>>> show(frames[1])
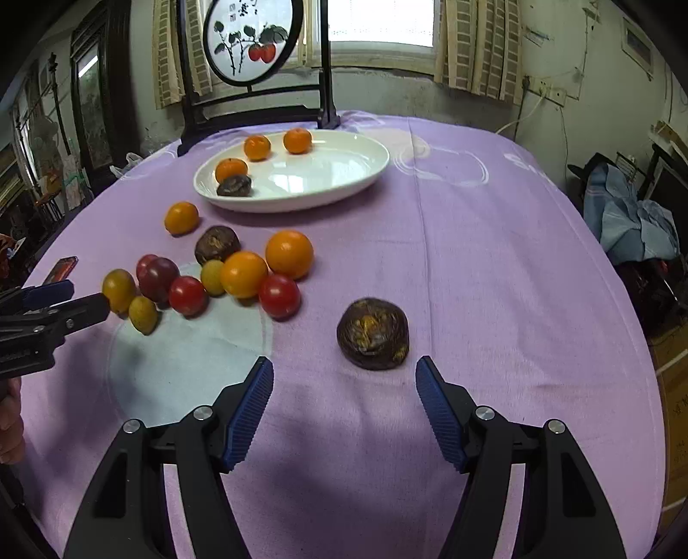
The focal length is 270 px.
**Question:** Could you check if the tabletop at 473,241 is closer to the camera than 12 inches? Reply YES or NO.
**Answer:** YES

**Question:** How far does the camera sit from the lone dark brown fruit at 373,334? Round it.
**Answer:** 6 inches

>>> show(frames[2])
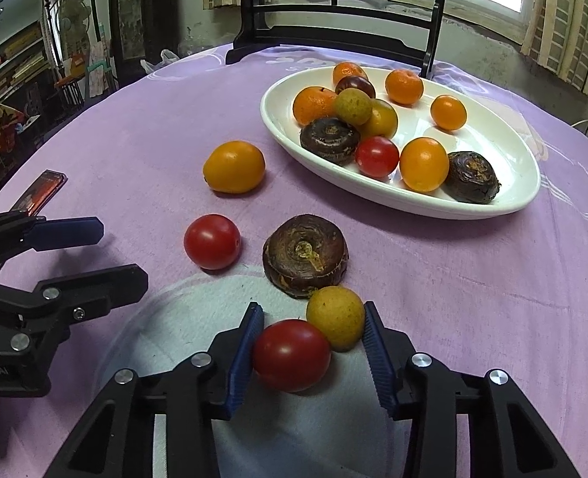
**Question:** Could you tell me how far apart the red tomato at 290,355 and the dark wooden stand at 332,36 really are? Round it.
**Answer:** 19 inches

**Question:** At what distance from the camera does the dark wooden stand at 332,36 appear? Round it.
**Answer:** 15 inches

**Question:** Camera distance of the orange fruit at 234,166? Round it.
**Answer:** 6 inches

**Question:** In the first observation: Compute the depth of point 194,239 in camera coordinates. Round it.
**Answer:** 10 inches

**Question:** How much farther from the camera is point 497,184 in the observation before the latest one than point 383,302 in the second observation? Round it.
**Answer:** 7 inches

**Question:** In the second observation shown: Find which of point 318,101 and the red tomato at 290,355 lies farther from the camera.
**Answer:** Point 318,101

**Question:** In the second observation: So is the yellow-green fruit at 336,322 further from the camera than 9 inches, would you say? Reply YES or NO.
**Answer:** NO

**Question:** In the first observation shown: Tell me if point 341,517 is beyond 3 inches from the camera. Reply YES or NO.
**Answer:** YES

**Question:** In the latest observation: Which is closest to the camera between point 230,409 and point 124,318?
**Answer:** Point 230,409

